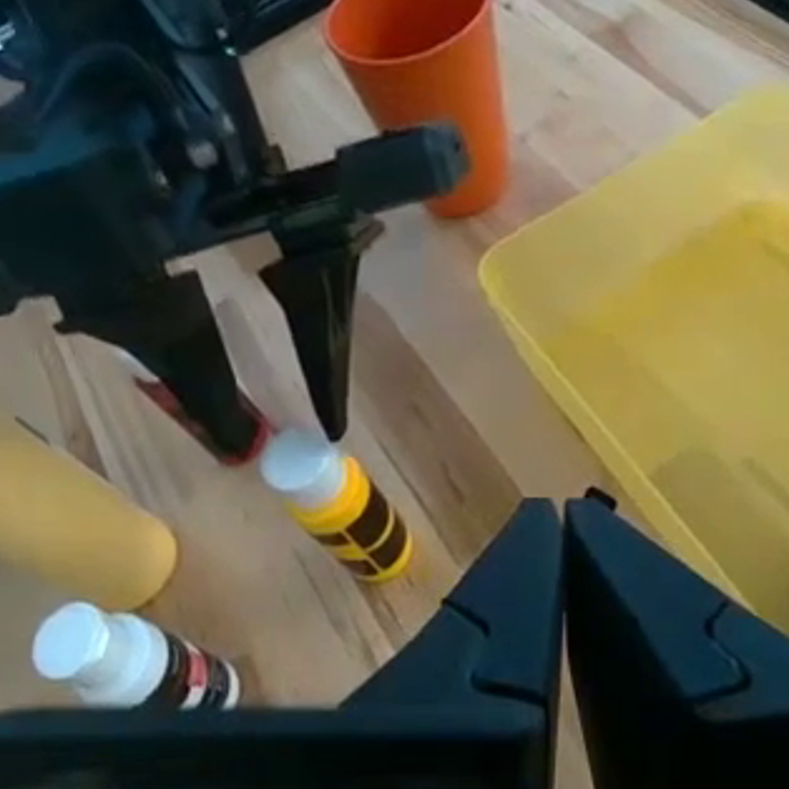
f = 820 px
Tell me how far it is between the orange-red cup at (440, 86) and the yellow tray at (775, 312). 19.9 centimetres.
What's the small yellow-and-black striped bottle's width? 3.2 centimetres.
Which one is more in the foreground, the orange-red cup or the small yellow-and-black striped bottle? The small yellow-and-black striped bottle.
At what distance from the camera does the yellow tray appear? 40.9 centimetres.
